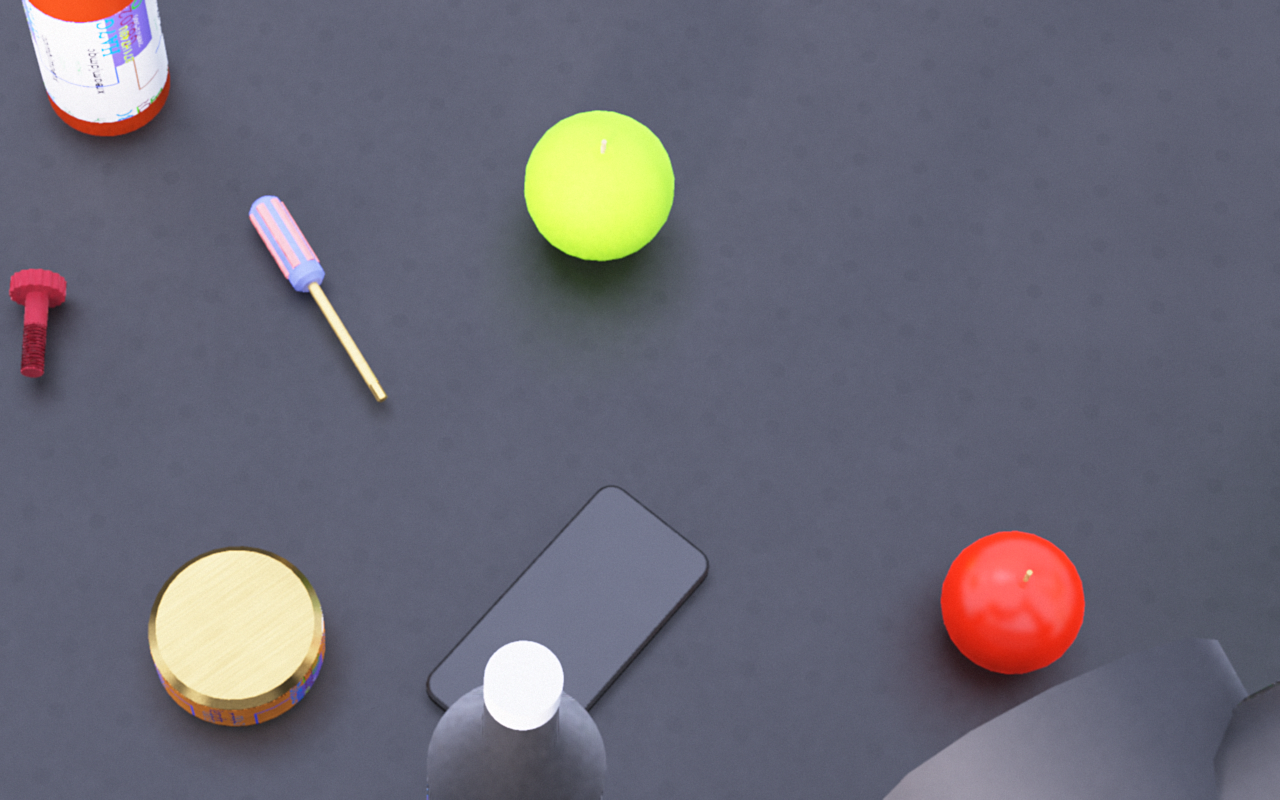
- Where along the depth axis is point (278, 661), counting from the camera?
- I'd say 1.28m.
- Does point (158, 70) sit beyond the 0.95m mark from the camera? Yes or no?
- yes
- The phone near (584, 600) — depth?
- I'd say 1.33m.
- For this image, is the bolt near (36, 304) less than 3.2m away from the camera? Yes or no?
- yes
- What is the depth value of the can near (237, 636)?
- The camera is 1.28m from the can near (237, 636).
- Where along the depth axis is the screwdriver near (304, 272), counting from the camera?
- Maybe 1.38m.
- Can you tell how far point (782, 39) is from the camera?
- Maybe 1.49m.
- Please tell me the depth of point (541, 572) as seen from the camera.
- Close to 1.33m.
